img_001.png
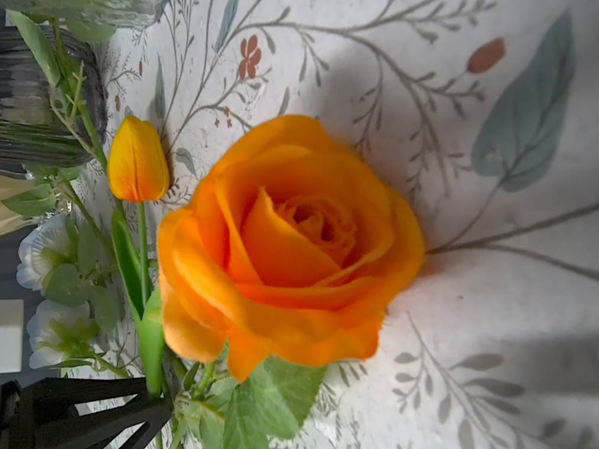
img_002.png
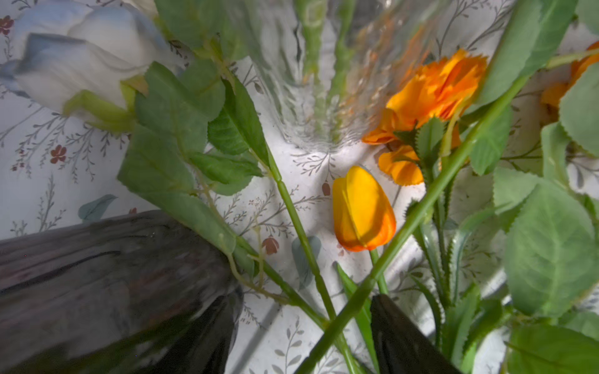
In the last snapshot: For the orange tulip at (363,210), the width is 0.032 metres.
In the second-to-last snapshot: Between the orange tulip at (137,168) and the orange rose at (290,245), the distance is 0.152 metres.
